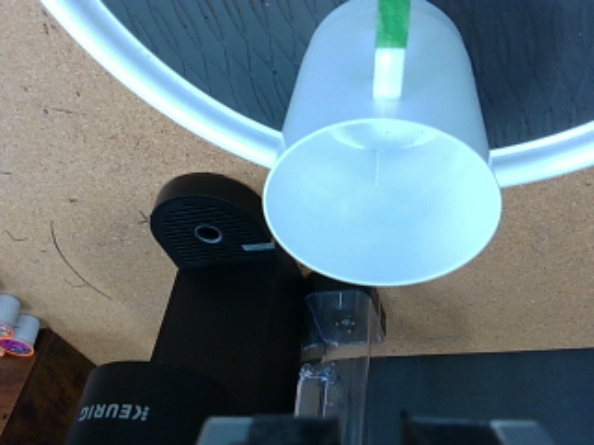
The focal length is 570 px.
The surface at <38, 301> nearer to the lens than the surface at <116, 69>?
(a) No (b) Yes
(a) No
Would you say the surface at <565, 360> lies more than 400 mm from where the camera is?
(a) No (b) Yes
(b) Yes
Camera-to-surface at <10, 395> range?
(a) 1617 mm (b) 775 mm
(b) 775 mm
the surface at <411, 58> vs the surface at <34, 382>, which is further away
(a) the surface at <34, 382> (b) the surface at <411, 58>
(a) the surface at <34, 382>
The surface at <301, 305> — depth?
(a) 374 mm (b) 636 mm
(b) 636 mm
Based on this photo, what's the distance between the surface at <565, 360> and the surface at <38, 301>?
(a) 319 mm (b) 1516 mm (c) 146 mm (d) 695 mm
(d) 695 mm
